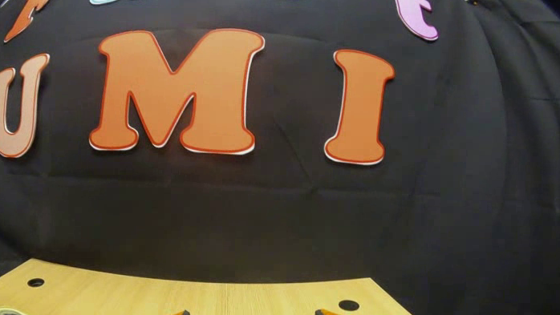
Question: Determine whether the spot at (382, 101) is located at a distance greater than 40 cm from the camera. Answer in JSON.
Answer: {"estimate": false}

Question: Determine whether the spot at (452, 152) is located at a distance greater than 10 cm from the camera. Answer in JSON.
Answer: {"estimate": true}

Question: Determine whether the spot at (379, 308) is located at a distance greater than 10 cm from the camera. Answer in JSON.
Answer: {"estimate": true}

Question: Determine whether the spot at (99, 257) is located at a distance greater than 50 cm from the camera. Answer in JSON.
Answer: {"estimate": false}

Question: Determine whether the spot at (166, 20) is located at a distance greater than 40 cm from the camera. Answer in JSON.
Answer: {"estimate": false}

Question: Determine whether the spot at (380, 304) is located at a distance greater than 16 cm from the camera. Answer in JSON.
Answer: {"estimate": true}

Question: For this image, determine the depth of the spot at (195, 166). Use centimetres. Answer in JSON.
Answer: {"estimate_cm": 25.4}

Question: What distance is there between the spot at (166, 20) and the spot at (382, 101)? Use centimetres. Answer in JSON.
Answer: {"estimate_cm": 26.4}

